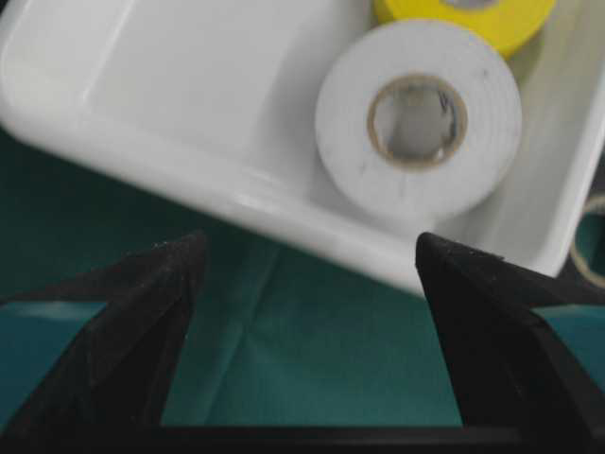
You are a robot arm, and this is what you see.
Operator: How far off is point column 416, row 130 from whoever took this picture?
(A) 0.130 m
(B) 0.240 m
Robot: B
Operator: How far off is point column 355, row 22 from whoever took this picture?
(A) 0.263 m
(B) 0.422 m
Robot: A
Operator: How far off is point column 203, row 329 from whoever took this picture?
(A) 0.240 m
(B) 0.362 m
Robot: A
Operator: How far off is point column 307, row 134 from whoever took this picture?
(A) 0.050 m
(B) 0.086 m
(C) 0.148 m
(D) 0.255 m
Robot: D
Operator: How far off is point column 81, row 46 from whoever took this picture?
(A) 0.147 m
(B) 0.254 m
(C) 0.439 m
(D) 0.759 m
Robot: B
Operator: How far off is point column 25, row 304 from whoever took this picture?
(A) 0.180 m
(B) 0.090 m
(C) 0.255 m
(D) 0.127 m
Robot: B
